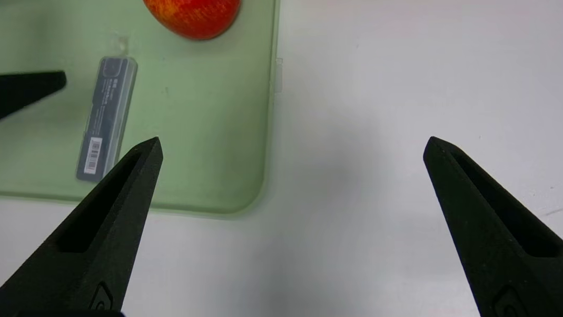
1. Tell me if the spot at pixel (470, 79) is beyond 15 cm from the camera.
Yes
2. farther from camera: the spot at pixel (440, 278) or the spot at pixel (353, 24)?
The spot at pixel (353, 24) is farther.
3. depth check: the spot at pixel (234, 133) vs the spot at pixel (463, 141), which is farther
It's the spot at pixel (234, 133).
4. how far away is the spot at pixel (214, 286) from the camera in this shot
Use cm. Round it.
It's 28 cm away.
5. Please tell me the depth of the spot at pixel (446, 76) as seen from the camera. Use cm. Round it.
Looks like 27 cm.
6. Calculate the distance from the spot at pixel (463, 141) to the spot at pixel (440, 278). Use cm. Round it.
I'd say 10 cm.
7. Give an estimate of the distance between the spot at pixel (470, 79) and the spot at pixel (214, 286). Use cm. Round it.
approx 26 cm
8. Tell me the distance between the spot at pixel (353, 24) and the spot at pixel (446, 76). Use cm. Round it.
Roughly 9 cm.
